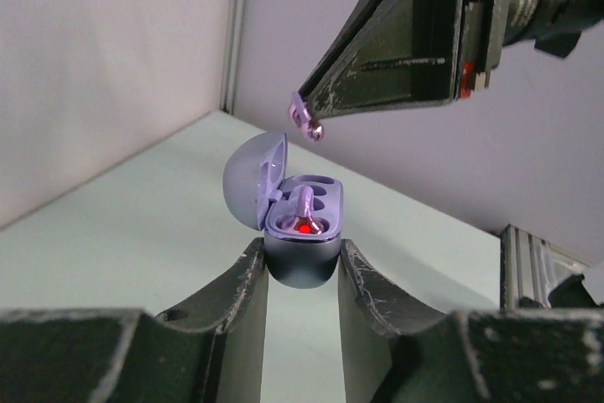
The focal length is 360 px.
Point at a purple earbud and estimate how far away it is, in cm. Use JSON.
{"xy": [306, 119], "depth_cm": 19.0}
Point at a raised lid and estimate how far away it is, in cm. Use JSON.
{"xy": [253, 180], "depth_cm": 12.0}
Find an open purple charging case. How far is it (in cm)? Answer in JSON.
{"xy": [302, 261], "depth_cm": 12.0}
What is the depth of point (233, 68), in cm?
85.1
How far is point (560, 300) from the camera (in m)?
0.491
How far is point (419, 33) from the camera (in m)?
0.194
